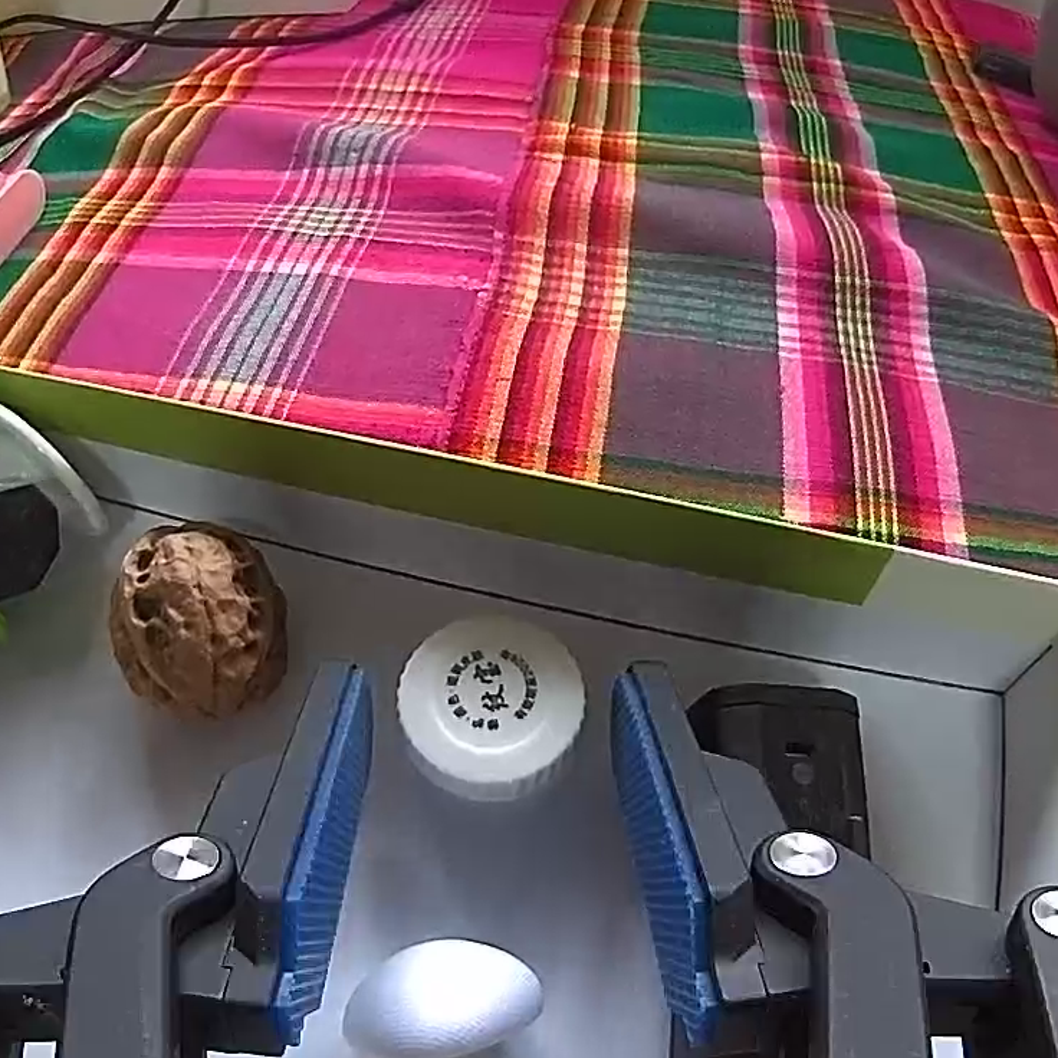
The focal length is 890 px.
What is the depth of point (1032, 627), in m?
0.12
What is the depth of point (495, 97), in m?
0.26
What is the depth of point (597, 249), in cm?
21.2
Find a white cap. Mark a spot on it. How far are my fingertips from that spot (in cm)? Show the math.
Where the fingertips would meet: pixel (489, 712), depth ≈ 12.9 cm
White cap: pixel (492, 693), depth ≈ 12.2 cm
Ahead = object depth − fingertip depth = 12.2 − 12.9 = -0.7 cm
Right of the fingertips ≈ 0.0 cm
Down from the fingertips ≈ -0.5 cm
Straight-line distance = √(ahead² + right² + down²) = √((-0.7)² + 0.0² + (-0.5)²) = 0.9 cm
